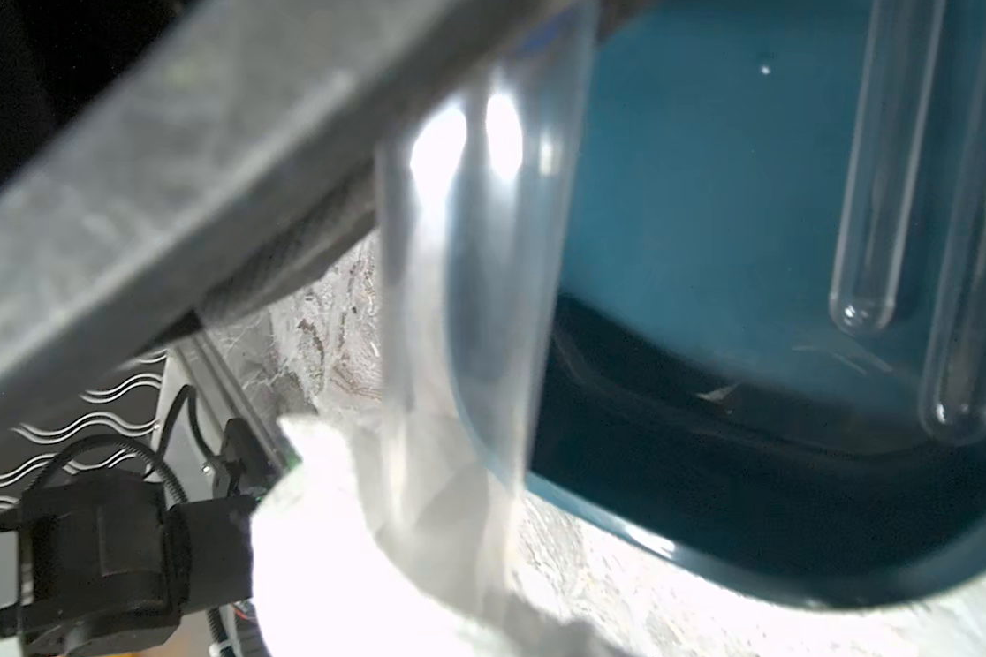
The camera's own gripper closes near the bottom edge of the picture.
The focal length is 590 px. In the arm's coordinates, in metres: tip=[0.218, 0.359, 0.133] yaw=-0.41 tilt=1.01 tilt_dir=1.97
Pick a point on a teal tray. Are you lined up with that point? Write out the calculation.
Teal tray: at (837, 584)
Going straight down, the gripper lands at: (767, 536)
Offset right in the image ≈ 0.037 m
Offset up in the image ≈ 0.006 m (as if seen from straight overhead; perspective puts the point's pixel below the landing spot)
Image right, in the arm's axes = (cos(yaw), sin(yaw)) = (cos(-0.41), sin(-0.41)) = (0.917, -0.399)
Image up, in the arm's axes = (-sin(yaw), cos(yaw)) = (0.399, 0.917)
Move = offset right * image right + offset up * image up = 0.037 * (0.917, -0.399) + 0.006 * (0.399, 0.917) = (0.036, -0.009) m
New position = tip + move = (0.218, 0.359) + (0.036, -0.009) = (0.254, 0.350) m
Length of the move = sqrt(0.036^2 + (-0.009)^2) = 0.037 m
Lined up (within 0.02 m)? 0.037 >= 0.02, so no
